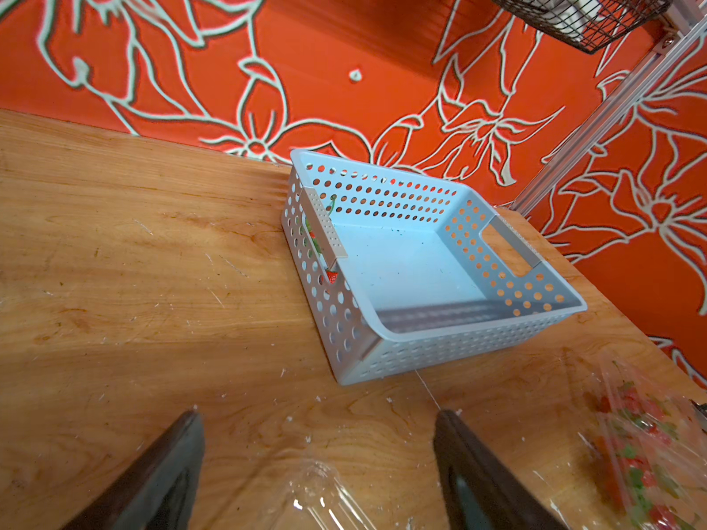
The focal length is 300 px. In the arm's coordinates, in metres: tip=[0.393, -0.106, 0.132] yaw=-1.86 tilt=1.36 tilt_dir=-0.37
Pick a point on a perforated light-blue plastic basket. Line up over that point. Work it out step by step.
Perforated light-blue plastic basket: at (435, 304)
Going straight down, the gripper lands at: (246, 512)
Gap right in the image ≈ 0.189 m
Gap up in the image ≈ 0.194 m
Image right, in the arm's axes = (cos(yaw), sin(yaw)) = (cos(-1.86), sin(-1.86)) = (-0.285, -0.958)
Image up, in the arm's axes = (-sin(yaw), cos(yaw)) = (0.958, -0.285)
Move = gap right * image right + gap up * image up = 0.189 * (-0.285, -0.958) + 0.194 * (0.958, -0.285) = (0.132, -0.236) m
Target = tip + move = (0.393, -0.106) + (0.132, -0.236) = (0.525, -0.342) m
Distance to move = sqrt(0.132^2 + (-0.236)^2) = 0.270 m
Lined up already (within 0.02 m)? 0.270 >= 0.02, so no
